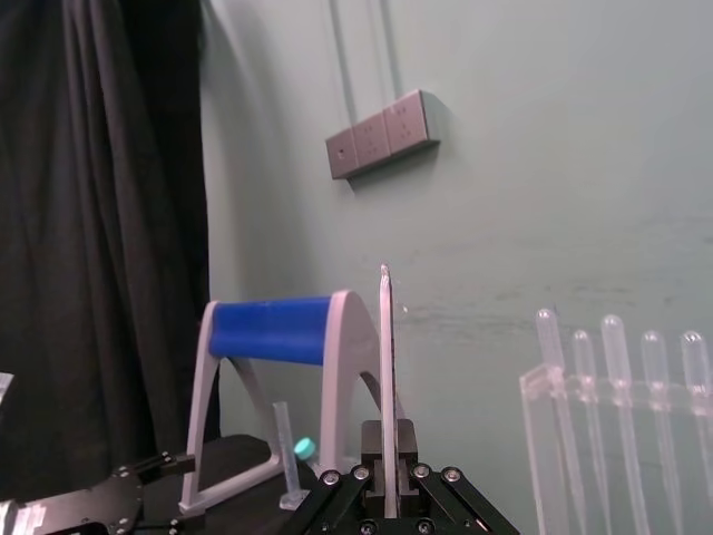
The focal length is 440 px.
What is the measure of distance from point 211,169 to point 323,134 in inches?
22.84

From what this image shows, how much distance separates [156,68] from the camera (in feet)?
4.02

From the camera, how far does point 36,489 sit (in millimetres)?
1041

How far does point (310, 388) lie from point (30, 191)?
0.85 meters

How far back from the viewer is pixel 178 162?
124.2cm

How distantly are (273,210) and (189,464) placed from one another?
80.9cm

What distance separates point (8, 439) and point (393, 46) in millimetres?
1225

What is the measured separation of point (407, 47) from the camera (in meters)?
0.79

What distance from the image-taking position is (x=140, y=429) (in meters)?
1.01

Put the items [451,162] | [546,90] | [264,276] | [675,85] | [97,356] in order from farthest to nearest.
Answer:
1. [264,276]
2. [97,356]
3. [451,162]
4. [546,90]
5. [675,85]

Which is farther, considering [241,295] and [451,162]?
[241,295]

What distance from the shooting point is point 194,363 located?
38.68 inches

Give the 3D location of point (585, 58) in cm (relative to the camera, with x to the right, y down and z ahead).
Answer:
(30.1, -29.0, 58.3)

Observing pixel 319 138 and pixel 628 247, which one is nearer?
pixel 628 247

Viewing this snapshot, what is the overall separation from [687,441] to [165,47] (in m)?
1.47

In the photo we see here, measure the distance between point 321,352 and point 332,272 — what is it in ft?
1.98

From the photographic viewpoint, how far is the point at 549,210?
644 millimetres

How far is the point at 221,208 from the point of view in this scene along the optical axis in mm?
1392

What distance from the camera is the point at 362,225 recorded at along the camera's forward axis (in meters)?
0.94

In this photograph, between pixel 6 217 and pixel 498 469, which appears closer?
pixel 498 469

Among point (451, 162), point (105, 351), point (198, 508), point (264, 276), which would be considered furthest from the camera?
point (264, 276)

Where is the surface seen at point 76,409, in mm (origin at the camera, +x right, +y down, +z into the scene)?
(-695, 330, 1062)

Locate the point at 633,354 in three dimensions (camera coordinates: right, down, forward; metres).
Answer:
(0.367, 0.108, 0.587)
